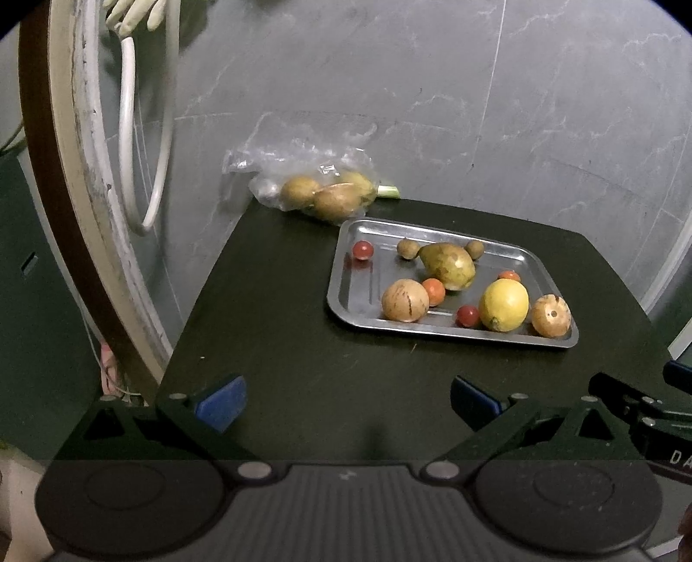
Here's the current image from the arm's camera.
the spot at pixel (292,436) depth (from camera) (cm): 23.4
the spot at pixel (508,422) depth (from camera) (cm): 8.1
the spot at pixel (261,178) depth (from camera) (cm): 47.8
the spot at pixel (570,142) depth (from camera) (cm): 45.1
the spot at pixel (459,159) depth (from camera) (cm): 50.5
